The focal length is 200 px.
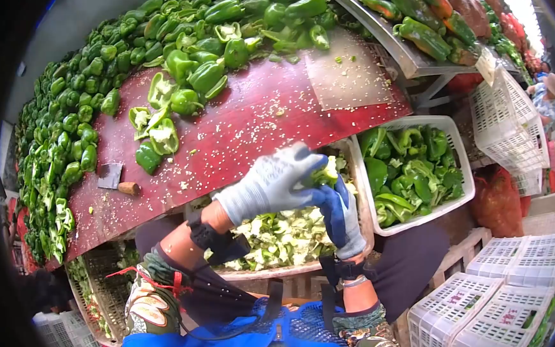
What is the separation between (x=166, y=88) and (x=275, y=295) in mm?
629

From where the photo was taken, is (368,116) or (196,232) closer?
(196,232)

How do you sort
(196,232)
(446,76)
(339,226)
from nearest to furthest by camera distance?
(196,232) → (339,226) → (446,76)

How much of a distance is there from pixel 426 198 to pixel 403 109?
1.019 feet

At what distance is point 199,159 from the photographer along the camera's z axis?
465mm

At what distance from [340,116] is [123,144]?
2.202 ft

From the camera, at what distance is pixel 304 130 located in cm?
47.1

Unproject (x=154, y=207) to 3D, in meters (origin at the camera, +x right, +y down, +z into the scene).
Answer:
(-0.329, 0.087, 0.442)

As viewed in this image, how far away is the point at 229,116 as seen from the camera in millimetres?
487

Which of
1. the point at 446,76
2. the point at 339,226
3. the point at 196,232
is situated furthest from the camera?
the point at 446,76

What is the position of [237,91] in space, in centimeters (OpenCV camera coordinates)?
(-11.5, -22.6, 50.4)

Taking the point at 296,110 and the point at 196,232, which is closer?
the point at 196,232

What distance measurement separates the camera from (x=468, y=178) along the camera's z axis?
49.9 cm

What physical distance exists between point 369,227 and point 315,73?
0.46m

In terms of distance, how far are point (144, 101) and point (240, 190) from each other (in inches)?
22.27

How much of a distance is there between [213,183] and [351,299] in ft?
1.25

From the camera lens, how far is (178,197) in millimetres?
447

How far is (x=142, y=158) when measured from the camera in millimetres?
433

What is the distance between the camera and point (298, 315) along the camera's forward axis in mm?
307

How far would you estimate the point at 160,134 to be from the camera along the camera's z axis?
0.44 meters

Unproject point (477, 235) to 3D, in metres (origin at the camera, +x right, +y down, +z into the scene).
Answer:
(1.028, 0.324, 0.570)

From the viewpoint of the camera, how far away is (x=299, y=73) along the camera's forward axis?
1.674 feet
